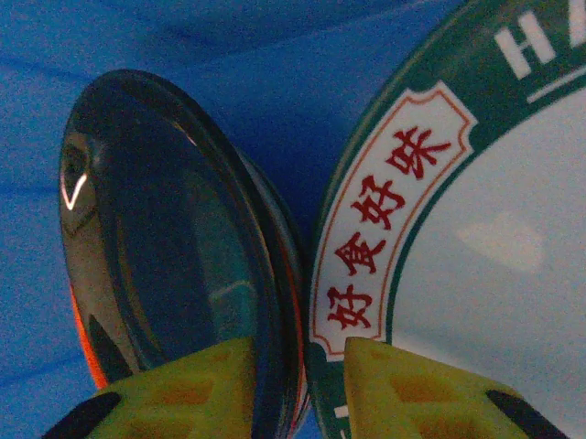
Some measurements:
Prompt: Trimming one side off the image so that the black plate near x=165, y=237 stays in, which side goes, the left or right? Format: JSON
Response: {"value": "right"}

Prompt: Measured horizontally, which side edge of the photo is a longer distance from the green-rimmed white plate near x=476, y=230: left or right? Format: JSON
Response: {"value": "left"}

